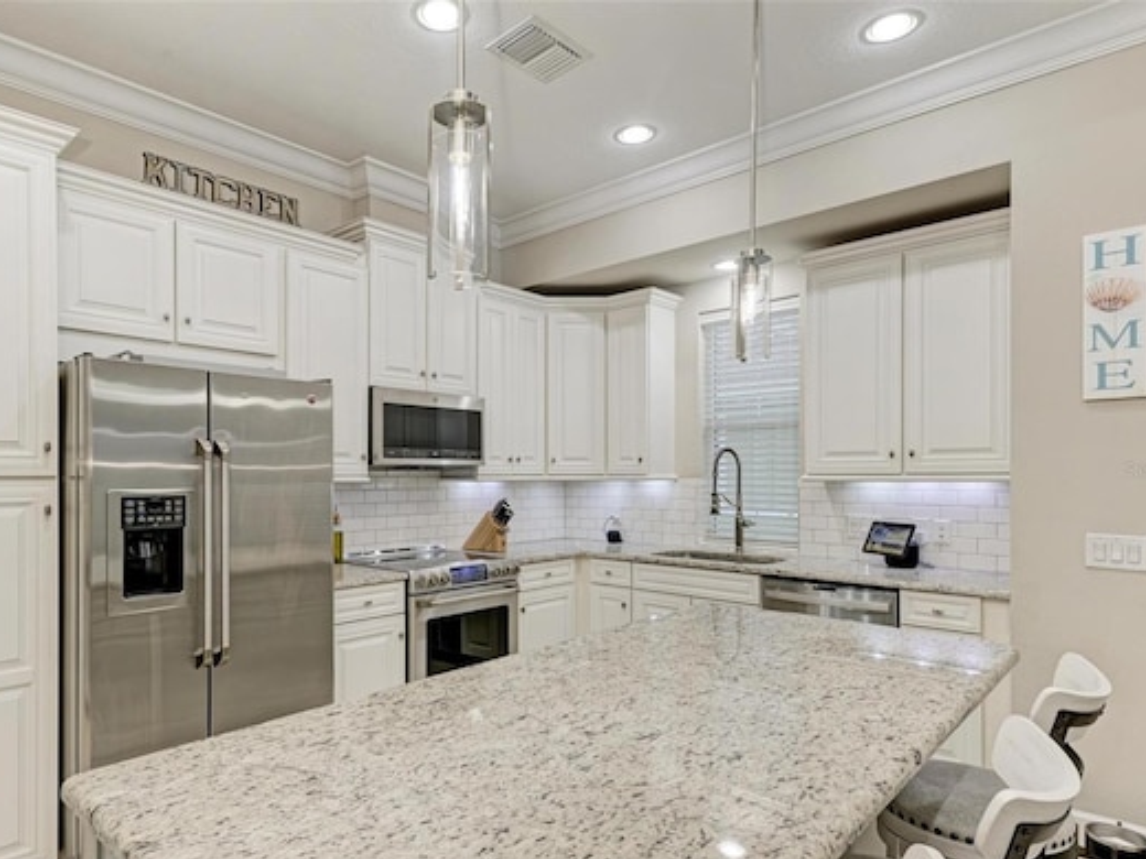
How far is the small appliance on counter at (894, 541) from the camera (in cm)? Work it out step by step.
Edges: (862, 545), (920, 545)
Real size ≈ 27.7 cm
Size in the image = 920 − 862 = 58 px
Focal length ≈ 720 px
Distance = focal length × real size ÷ size in the image = 720 × 27.7 ÷ 58 = 343.9 cm
